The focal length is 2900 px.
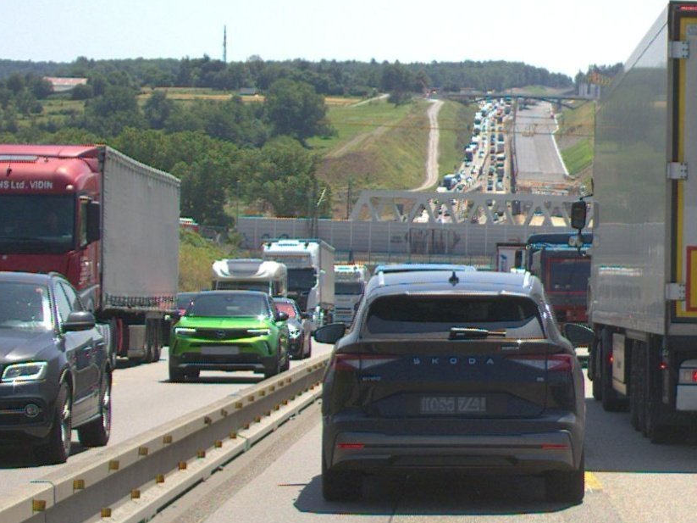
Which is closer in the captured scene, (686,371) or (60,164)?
(686,371)

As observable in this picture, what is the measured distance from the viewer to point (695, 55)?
80.9ft

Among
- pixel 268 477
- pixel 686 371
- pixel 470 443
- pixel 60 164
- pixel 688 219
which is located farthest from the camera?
pixel 60 164

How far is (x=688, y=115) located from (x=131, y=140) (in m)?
27.1

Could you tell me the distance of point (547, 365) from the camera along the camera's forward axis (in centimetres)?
1887

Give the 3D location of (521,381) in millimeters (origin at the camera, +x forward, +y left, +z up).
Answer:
(18841, -1123, -775)

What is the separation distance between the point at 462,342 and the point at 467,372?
0.21 metres

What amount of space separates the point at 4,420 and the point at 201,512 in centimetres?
617

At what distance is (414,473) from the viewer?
19212 mm

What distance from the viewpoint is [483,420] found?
62.0 ft

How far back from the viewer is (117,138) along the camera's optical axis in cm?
5184

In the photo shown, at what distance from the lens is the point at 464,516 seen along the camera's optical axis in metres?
18.8

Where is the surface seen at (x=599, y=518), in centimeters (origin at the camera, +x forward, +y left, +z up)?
(1868, -162, -165)

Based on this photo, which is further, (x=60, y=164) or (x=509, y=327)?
(x=60, y=164)

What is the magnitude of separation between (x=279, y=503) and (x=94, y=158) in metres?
30.9

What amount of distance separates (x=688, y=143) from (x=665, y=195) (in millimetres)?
3687

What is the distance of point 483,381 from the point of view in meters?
18.9

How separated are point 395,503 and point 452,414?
1.17 meters

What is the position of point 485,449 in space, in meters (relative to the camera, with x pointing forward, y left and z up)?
(18.77, -0.89, -1.21)

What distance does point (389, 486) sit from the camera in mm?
18902

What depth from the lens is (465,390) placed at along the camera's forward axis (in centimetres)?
1879

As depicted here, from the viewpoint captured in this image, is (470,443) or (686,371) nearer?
(470,443)

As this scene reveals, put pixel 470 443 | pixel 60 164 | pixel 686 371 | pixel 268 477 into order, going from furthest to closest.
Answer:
1. pixel 60 164
2. pixel 686 371
3. pixel 268 477
4. pixel 470 443
